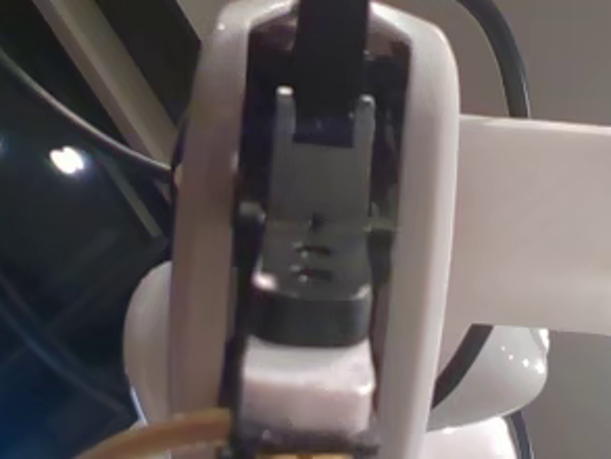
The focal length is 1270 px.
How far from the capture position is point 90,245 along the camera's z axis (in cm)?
317.4

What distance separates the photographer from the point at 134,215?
3.231 metres

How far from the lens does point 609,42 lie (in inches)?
74.49

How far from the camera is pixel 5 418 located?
3.185m

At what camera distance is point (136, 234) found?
10.629 ft

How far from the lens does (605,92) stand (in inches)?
77.40

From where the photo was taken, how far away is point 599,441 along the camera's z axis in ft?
8.698
